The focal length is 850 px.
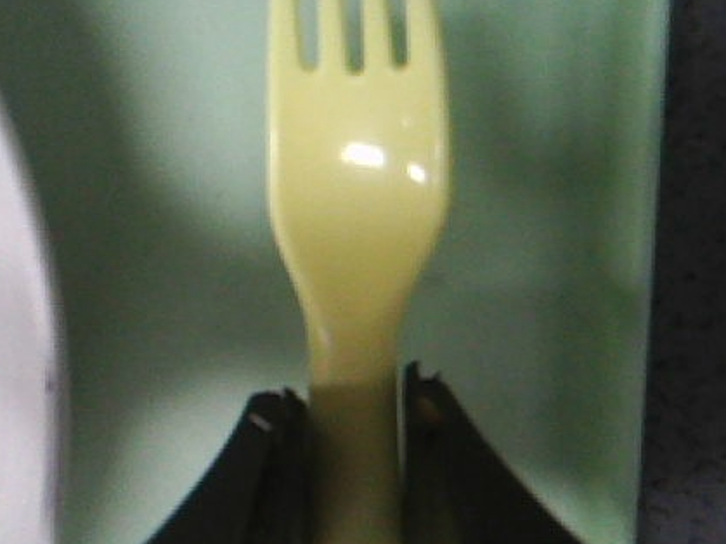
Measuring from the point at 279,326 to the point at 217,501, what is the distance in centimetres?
5.6

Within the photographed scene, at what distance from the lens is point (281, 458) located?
3.74 inches

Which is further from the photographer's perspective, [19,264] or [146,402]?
[146,402]

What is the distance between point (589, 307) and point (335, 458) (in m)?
0.054

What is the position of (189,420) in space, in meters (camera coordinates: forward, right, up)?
(0.144, -0.029, -0.025)

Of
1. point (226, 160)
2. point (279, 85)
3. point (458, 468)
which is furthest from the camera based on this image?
point (226, 160)

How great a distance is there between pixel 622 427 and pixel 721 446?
0.018 m

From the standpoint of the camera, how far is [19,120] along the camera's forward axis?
0.133 m

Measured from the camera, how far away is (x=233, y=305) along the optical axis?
140 millimetres

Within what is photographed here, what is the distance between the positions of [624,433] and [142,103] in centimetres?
9.4

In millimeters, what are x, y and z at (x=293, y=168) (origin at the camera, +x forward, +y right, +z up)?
(112, -9, 14)

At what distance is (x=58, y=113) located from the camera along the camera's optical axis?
13.2 centimetres

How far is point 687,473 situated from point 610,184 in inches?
2.05

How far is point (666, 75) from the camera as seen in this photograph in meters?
0.134

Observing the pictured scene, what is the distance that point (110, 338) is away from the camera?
141 mm

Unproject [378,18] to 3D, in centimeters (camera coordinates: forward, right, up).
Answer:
(11.2, 0.2, 3.4)

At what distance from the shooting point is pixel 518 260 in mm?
138

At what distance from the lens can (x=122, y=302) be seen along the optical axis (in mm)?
140

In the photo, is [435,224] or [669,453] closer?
[435,224]

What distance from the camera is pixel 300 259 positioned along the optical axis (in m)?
0.111

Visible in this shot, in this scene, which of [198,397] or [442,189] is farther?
[198,397]

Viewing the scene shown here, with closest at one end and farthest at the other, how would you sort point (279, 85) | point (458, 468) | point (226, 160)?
point (458, 468)
point (279, 85)
point (226, 160)

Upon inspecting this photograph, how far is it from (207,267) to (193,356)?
15mm
